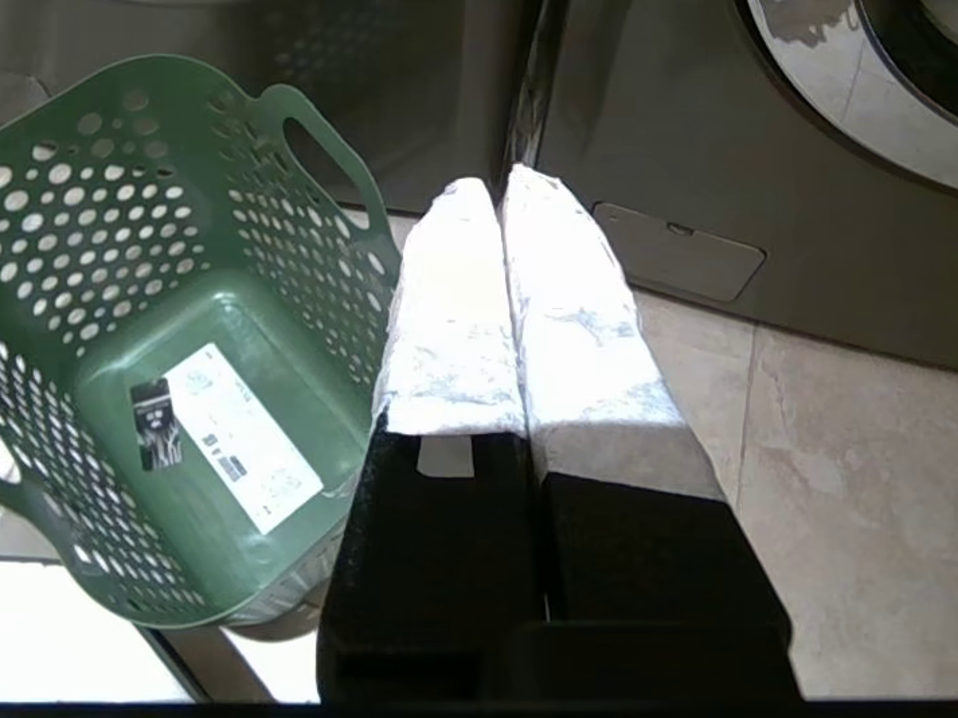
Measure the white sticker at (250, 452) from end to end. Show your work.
Physical size ≈ 19.3 cm
Endpoints: (182, 362), (294, 511)
Size in the image = sqrt((294 - 182)^2 + (511 - 362)^2) = 186 px
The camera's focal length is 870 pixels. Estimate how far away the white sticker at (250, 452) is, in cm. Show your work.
Distance from the camera = focal length * physical size / size in the image = 870 * 19.3 / 186 = 90.3 cm
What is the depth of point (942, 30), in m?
0.56
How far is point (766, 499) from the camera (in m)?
0.85
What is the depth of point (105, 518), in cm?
67.0
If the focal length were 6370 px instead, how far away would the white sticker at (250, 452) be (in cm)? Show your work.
Distance from the camera = focal length * physical size / size in the image = 6370 * 19.3 / 186 = 661.0 cm
